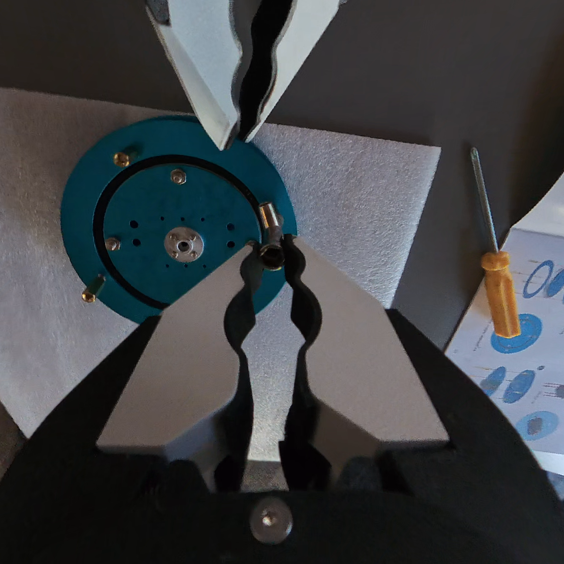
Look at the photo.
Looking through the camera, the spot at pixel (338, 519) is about 5.1 centimetres away.
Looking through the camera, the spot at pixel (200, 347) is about 8.5 centimetres away.
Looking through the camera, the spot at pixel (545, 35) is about 18.2 centimetres away.
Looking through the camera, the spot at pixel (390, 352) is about 8.4 centimetres away.
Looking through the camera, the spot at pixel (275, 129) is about 18.7 centimetres away.
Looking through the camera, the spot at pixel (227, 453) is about 7.7 centimetres away.
